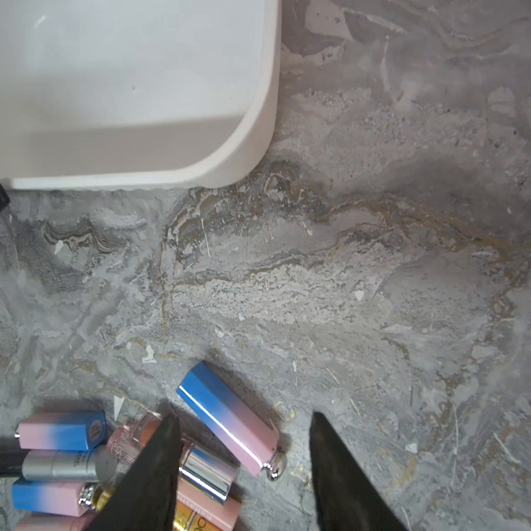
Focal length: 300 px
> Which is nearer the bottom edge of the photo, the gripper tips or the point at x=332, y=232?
the gripper tips
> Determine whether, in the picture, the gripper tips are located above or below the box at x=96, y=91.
below
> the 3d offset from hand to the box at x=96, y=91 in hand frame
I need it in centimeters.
12.2 left, then 9.5 up, then 20.5 forward
